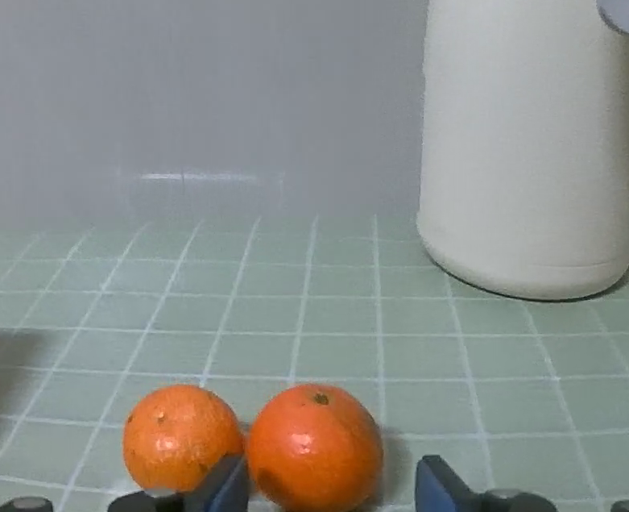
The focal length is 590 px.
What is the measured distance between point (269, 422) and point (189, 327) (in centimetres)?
11.4

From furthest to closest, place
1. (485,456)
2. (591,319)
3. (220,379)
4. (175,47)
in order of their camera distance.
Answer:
(175,47), (591,319), (220,379), (485,456)

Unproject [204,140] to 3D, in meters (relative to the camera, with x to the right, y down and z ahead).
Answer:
(-0.077, -0.082, 0.416)

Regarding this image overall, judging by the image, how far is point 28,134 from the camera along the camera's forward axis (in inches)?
16.71

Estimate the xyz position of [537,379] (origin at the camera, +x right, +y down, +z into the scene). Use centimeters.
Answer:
(9.3, 5.0, 23.5)

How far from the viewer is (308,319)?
0.933 feet

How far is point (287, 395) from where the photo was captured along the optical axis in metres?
0.179

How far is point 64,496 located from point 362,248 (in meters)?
0.221

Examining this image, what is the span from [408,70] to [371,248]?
12.6 cm

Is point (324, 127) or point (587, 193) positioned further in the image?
point (324, 127)

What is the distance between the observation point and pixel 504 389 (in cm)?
23.1

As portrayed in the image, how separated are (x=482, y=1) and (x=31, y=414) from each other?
26.4 centimetres

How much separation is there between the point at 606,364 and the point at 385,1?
0.260 meters

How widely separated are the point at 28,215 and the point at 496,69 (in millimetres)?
376

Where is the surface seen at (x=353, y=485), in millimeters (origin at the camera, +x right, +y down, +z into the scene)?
(11, 66, 164)

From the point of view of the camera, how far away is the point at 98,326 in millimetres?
283

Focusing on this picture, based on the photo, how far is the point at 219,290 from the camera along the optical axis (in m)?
0.311

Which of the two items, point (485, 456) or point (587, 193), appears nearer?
point (485, 456)

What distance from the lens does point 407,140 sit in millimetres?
401

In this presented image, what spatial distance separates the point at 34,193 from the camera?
1.460 feet

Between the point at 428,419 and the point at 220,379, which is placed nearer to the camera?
the point at 428,419

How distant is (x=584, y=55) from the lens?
0.764 ft

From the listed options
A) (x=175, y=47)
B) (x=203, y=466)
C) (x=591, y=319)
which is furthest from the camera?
(x=175, y=47)
